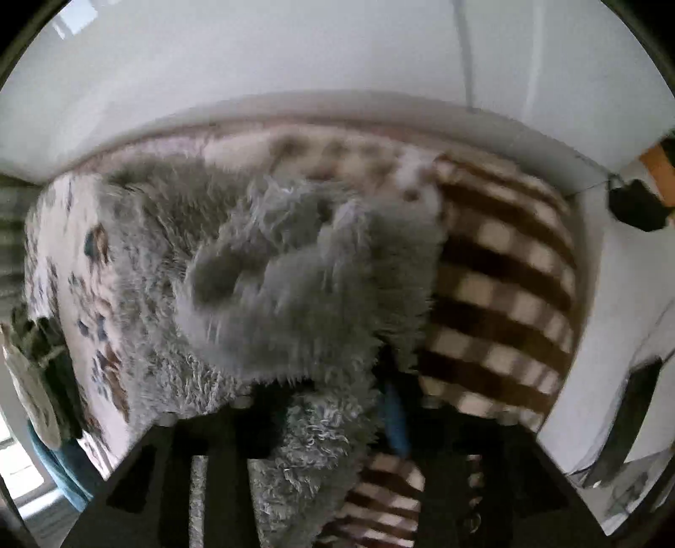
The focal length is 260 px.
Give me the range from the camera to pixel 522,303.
roughly 131 millimetres

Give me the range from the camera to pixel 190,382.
roughly 108 millimetres

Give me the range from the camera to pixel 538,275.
roughly 128 millimetres

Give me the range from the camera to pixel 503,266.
roughly 134 millimetres

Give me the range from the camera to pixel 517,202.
roughly 134 millimetres

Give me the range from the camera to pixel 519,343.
roughly 131 millimetres

